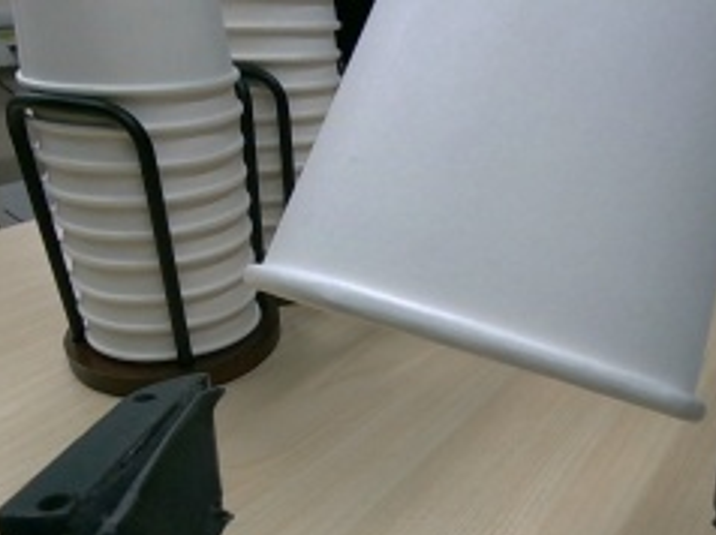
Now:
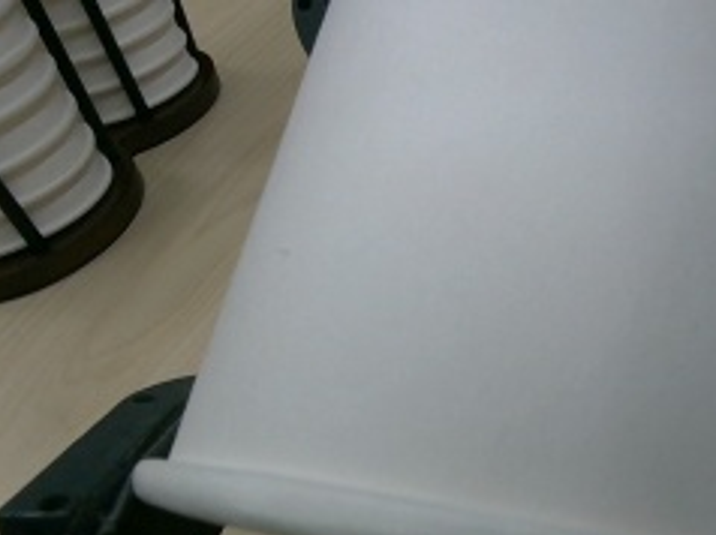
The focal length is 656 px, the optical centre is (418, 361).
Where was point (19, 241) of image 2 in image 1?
[172, 353]
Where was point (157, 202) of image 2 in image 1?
[288, 351]
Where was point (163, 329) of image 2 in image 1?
[274, 461]
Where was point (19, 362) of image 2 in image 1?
hidden
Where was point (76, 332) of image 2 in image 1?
hidden
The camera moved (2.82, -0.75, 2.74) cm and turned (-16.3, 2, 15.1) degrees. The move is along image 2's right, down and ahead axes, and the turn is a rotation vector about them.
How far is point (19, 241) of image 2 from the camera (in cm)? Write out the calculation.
Same point in image 1: (172, 353)
Lens distortion: small
Corrected for the turn = (172, 353) rotated by (16.3, -2, -15.1) degrees = (119, 234)
Shift in x = 119 - 19 = 100 px
Pixels from centre = 119 - 418 = -299 px
Depth = (focal length · move right - pixels from centre · move ahead) / shift = (656 · 2.82 - (-299) · 2.74) / 100 = (1849.92 - (-819.26)) / 100 = 2669.18 / 100 = 26.7 cm
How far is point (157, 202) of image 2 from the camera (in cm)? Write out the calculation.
Same point in image 1: (288, 351)
Lens distortion: small
Corrected for the turn = (288, 351) rotated by (16.3, -2, -15.1) degrees = (235, 200)
Shift in x = 235 - 157 = 78 px
Pixels from centre = 235 - 418 = -183 px
Depth = (focal length · move right - pixels from centre · move ahead) / shift = (656 · 2.82 - (-183) · 2.74) / 78 = (1849.92 - (-501.42)) / 78 = 2351.34 / 78 = 30.1 cm
